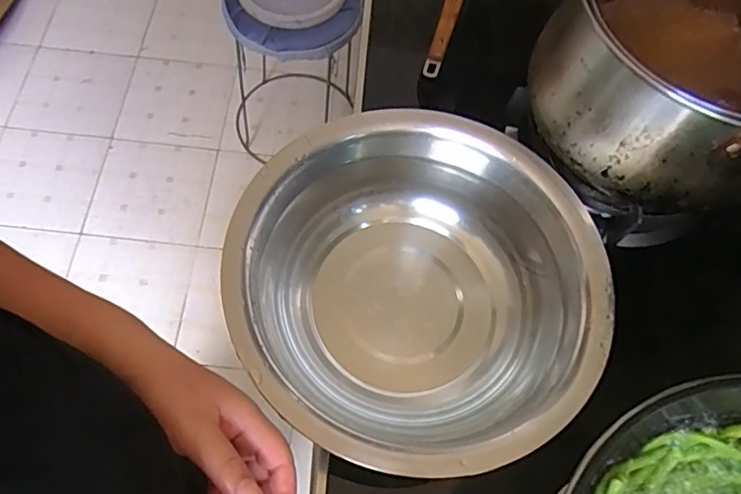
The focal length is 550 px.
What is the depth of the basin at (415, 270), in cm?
47.4
